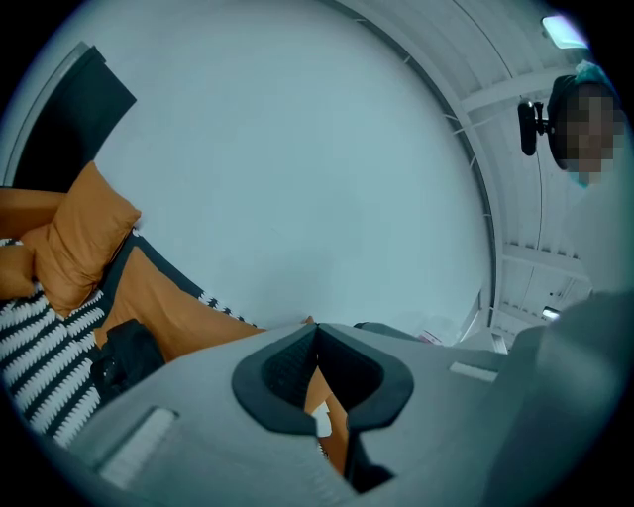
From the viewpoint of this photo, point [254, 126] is 459 millimeters away.
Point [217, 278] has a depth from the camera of 520 millimeters.
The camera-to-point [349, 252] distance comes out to 679 millimeters.
